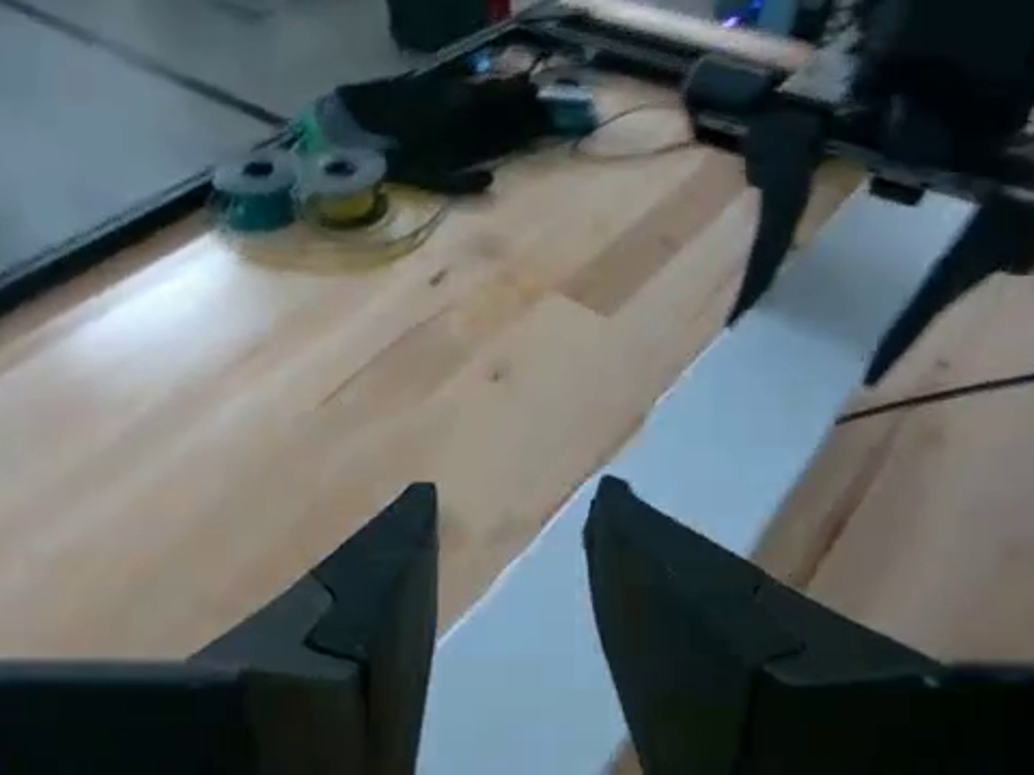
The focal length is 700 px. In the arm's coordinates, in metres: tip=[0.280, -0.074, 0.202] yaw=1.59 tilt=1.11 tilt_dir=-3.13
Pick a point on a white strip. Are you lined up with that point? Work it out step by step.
White strip: at (526, 717)
Going straight down, the gripper lands at: (480, 708)
Offset right in the picture ≈ 0.011 m
Offset up in the picture ≈ -0.002 m
Picture right, in the arm's axes = (cos(yaw), sin(yaw)) = (cos(1.59), sin(1.59)) = (-0.019, 1.000)
Picture up, in the arm's axes = (-sin(yaw), cos(yaw)) = (-1.000, -0.019)
Move = offset right × picture right + offset up × picture up = 0.011 × (-0.019, 1.000) + (-0.002) × (-1.000, -0.019) = (0.002, 0.011) m
New position = tip + move = (0.280, -0.074) + (0.002, 0.011) = (0.282, -0.063) m
Distance to move = √(0.002² + 0.011²) = 0.011 m
Lined up (within 0.02 m)? 0.011 < 0.02, so yes
